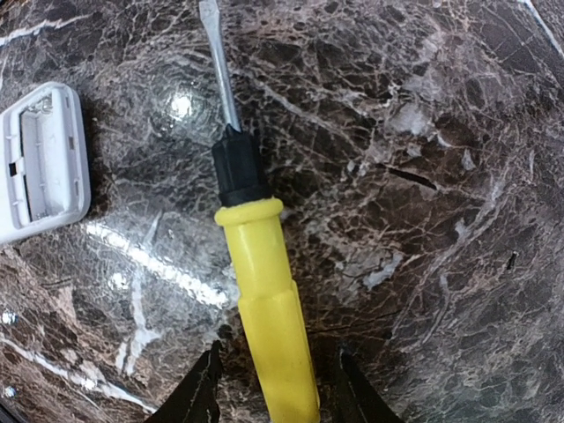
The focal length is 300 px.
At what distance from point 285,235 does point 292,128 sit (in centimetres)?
3.3

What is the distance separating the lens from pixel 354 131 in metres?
0.089

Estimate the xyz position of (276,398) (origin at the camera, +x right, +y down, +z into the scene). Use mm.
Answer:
(1, 58, 82)

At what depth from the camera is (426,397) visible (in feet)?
0.305

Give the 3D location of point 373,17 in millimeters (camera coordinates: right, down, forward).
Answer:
(34, -67, 85)

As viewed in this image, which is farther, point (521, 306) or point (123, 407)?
point (123, 407)

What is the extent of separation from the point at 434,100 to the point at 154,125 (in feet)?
0.312

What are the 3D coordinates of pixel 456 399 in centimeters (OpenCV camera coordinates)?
(7.5, 7.7, 9.2)

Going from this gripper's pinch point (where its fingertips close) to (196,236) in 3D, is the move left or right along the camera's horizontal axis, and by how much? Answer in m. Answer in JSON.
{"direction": "left", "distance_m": 0.026}

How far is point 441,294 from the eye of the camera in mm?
90

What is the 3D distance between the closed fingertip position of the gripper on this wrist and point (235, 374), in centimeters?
1.7

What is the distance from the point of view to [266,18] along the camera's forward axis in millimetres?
89

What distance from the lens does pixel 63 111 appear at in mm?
86

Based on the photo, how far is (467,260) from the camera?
88 millimetres

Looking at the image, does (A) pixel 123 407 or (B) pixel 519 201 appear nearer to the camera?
(B) pixel 519 201

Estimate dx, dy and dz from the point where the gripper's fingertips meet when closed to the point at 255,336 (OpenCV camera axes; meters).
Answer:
(-0.006, -0.017, -0.013)

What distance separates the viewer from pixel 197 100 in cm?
9.3

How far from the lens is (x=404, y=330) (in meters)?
0.092

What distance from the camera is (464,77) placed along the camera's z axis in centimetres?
8.3

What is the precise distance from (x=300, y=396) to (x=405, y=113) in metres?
0.095

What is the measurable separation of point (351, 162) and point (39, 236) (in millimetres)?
130

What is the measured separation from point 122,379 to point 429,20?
18.7cm

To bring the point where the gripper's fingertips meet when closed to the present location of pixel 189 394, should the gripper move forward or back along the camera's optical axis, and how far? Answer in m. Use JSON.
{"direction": "back", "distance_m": 0.028}

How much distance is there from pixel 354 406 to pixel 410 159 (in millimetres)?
74
